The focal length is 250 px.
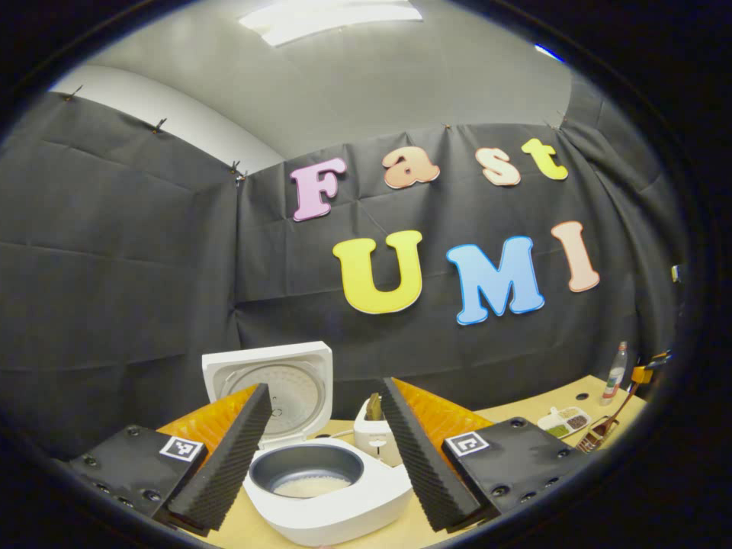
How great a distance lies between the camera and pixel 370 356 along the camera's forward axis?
35.10 inches

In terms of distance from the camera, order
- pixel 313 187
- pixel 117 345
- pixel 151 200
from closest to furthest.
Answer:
pixel 117 345 < pixel 151 200 < pixel 313 187

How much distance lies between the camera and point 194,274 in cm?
88.4

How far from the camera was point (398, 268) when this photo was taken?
0.936m

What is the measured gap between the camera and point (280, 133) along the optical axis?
8.468 feet

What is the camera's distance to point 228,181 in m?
1.232

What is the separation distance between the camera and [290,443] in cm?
41.5

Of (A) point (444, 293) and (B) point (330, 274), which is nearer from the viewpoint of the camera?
(A) point (444, 293)

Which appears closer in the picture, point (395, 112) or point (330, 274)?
point (330, 274)

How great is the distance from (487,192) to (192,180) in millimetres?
1401

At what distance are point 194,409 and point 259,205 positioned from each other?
1.239 metres

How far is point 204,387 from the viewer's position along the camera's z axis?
0.775 metres

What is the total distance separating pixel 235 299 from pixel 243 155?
224.6 cm

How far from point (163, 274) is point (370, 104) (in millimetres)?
2787

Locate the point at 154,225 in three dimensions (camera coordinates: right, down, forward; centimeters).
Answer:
(-84.3, -23.9, 69.0)

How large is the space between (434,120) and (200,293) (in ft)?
10.190

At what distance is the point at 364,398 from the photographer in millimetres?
865

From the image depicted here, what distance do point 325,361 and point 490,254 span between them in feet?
2.378

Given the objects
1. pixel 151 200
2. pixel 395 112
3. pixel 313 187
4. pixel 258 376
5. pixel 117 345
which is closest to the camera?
pixel 258 376

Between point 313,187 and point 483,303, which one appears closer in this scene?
point 483,303

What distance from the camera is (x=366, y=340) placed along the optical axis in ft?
2.973

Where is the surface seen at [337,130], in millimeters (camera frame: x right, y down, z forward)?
(-270, -2100, 2614)

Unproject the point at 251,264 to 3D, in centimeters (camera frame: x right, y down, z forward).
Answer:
(-57.2, -5.6, 112.1)
